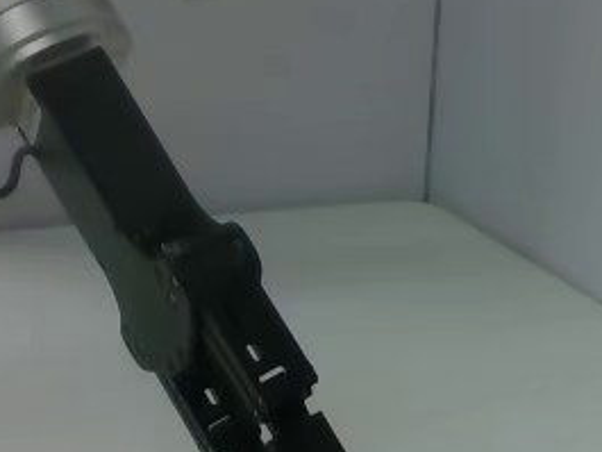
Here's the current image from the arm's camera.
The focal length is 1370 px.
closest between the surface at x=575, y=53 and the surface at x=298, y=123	surface at x=575, y=53
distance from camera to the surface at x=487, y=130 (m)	0.87
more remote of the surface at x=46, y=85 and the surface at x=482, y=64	surface at x=482, y=64
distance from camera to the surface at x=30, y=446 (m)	0.58
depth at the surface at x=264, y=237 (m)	0.87
